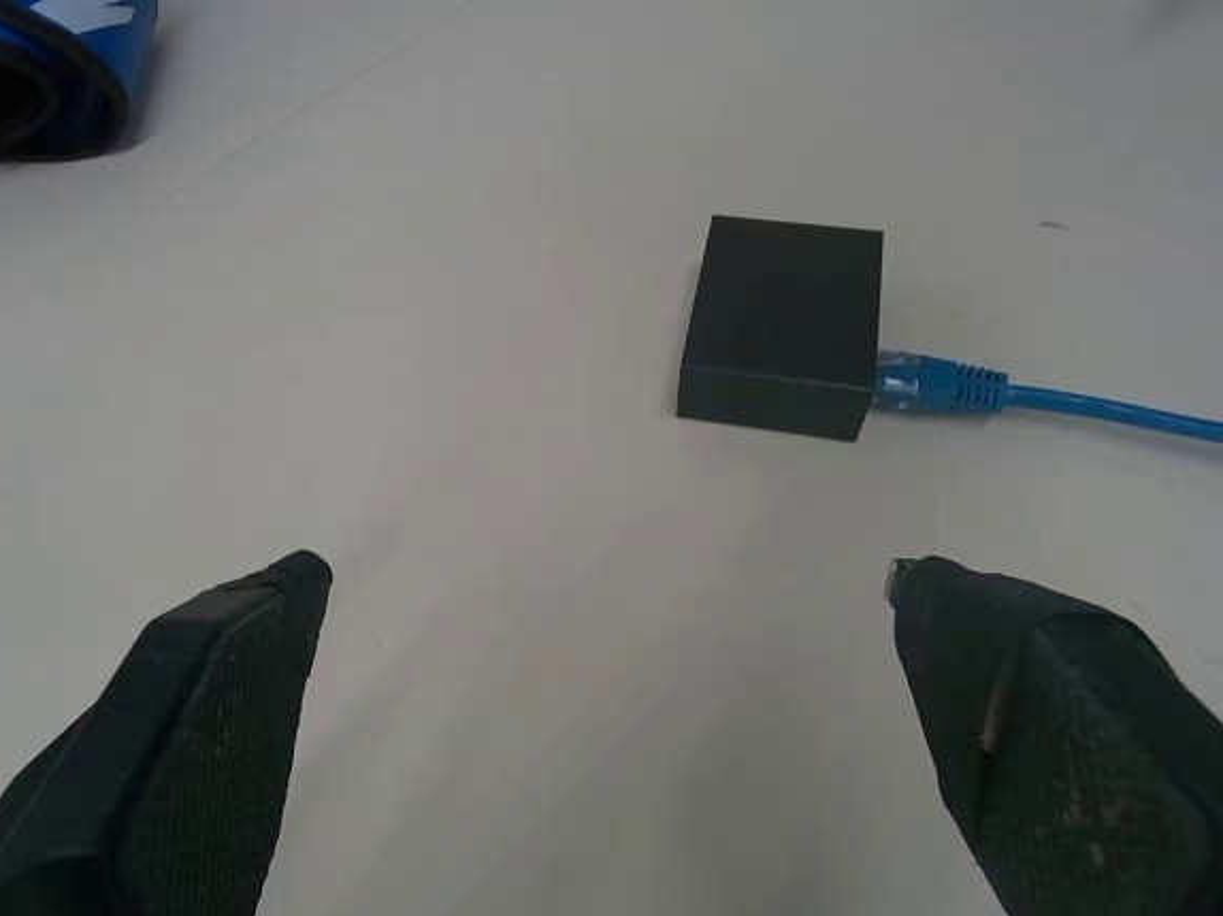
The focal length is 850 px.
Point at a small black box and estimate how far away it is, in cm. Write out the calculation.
Location: (780, 352)
Edges: (693, 315), (875, 338)
Span in pixels = √((875 − 693)² + (338 − 315)²) = 183 px
True span ≈ 4.2 cm
Depth = focal length × true span ÷ span in pixels = 850 × 4.2 ÷ 183 = 19.5 cm
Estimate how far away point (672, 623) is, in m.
0.177
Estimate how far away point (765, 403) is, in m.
0.198
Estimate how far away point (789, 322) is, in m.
0.198
